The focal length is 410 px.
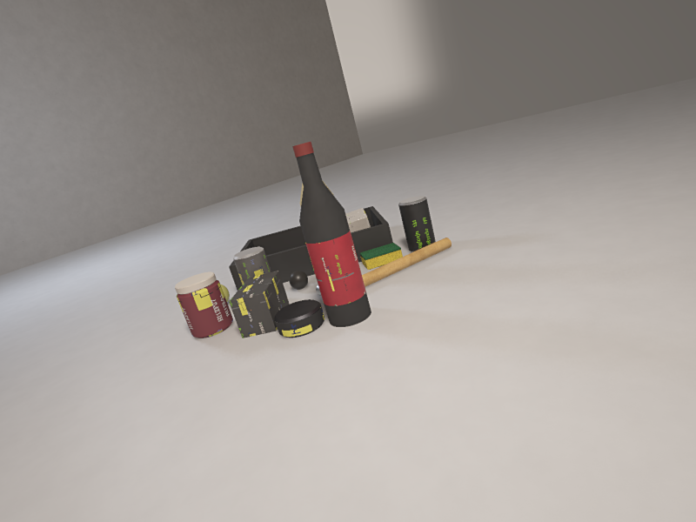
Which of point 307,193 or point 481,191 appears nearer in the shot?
point 307,193

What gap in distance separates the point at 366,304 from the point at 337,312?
54 mm

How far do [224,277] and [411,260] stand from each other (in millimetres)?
612

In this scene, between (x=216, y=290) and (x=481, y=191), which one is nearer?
(x=216, y=290)

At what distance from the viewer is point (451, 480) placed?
0.35m

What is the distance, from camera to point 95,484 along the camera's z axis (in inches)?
18.52

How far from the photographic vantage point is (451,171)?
6.828 feet

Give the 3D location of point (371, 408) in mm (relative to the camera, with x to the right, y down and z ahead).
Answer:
(26, 168, 472)

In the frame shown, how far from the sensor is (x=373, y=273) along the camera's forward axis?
844mm

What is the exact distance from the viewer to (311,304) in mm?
731

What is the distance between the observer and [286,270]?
1.01 meters

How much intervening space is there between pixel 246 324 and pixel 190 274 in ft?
2.39

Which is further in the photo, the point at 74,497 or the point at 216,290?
the point at 216,290

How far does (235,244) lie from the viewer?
1719 mm

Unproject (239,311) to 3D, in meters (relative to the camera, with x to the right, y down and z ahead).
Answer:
(-0.194, 0.091, 0.742)

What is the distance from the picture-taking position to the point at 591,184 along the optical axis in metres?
1.15

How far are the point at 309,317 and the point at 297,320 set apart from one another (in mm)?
21
